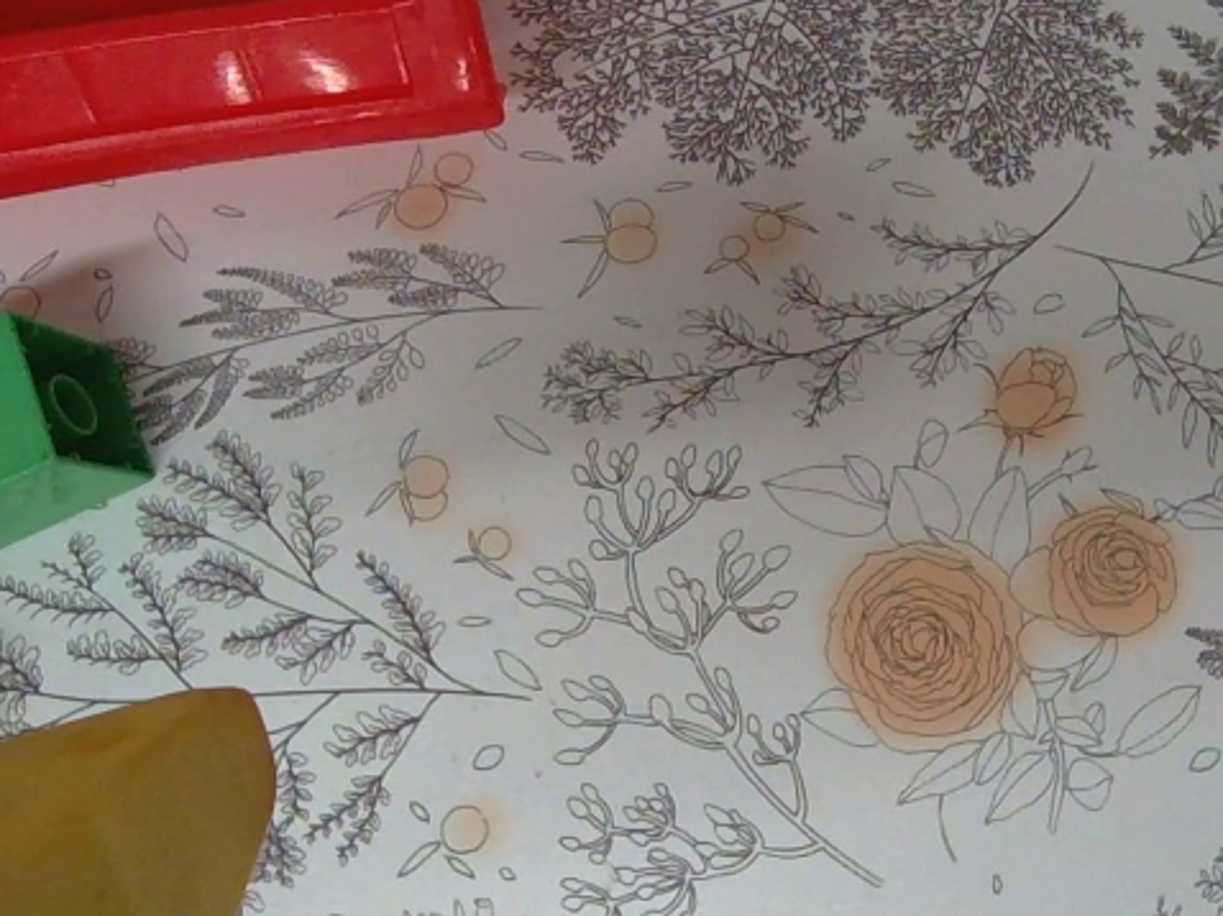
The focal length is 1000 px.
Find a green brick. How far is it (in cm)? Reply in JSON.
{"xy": [19, 428], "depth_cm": 17.9}
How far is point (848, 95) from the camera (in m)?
0.23
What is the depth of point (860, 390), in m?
0.21
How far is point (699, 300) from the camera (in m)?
0.22
